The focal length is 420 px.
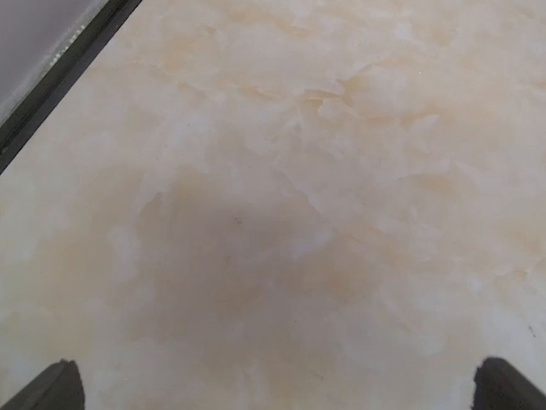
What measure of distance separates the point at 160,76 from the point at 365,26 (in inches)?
5.31

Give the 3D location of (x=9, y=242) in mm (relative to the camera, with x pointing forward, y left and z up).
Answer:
(197, 122, -15)

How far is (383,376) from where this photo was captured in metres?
0.185

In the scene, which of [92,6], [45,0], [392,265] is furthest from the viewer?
[92,6]

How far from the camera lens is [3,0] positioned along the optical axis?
0.240 metres

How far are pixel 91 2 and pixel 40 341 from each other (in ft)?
0.751

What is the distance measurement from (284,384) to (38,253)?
0.123m

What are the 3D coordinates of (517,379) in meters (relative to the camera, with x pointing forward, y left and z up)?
(0.089, -0.049, -0.032)

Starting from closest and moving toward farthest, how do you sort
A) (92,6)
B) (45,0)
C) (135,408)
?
1. (135,408)
2. (45,0)
3. (92,6)

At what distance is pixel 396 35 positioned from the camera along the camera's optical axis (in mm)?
260

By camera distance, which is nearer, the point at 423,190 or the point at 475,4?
the point at 423,190

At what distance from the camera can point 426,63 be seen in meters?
0.252

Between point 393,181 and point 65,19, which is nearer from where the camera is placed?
point 393,181

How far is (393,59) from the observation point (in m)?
0.252

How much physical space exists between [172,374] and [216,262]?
4.6 centimetres

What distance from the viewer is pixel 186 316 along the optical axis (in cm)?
19.0

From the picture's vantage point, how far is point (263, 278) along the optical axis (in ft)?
0.647

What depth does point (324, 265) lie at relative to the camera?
0.201m

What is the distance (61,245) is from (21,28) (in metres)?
0.151

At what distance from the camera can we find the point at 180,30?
0.253 metres

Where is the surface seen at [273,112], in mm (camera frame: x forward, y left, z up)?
(233, 0, 50)

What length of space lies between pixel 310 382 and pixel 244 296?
0.043 meters

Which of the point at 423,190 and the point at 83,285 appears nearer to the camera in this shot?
the point at 83,285
